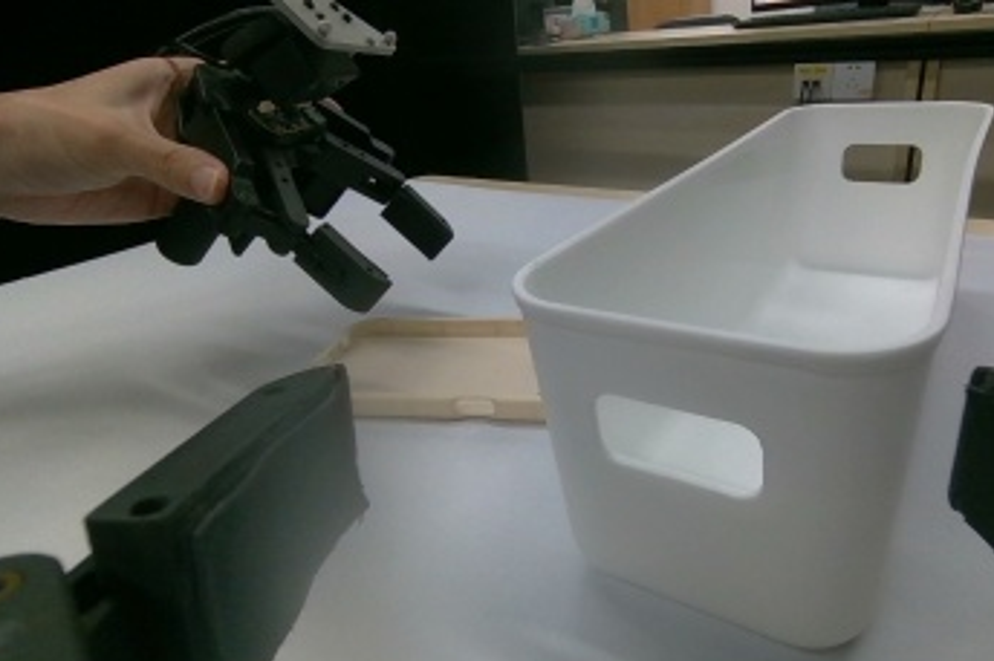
- What width must the gripper clear to close on the white bin? Tell me briefly.
- Probably around 0.094 m.
- How far is the white bin from me, looking through this camera? Answer in a sentence.
- Its depth is about 0.315 m.
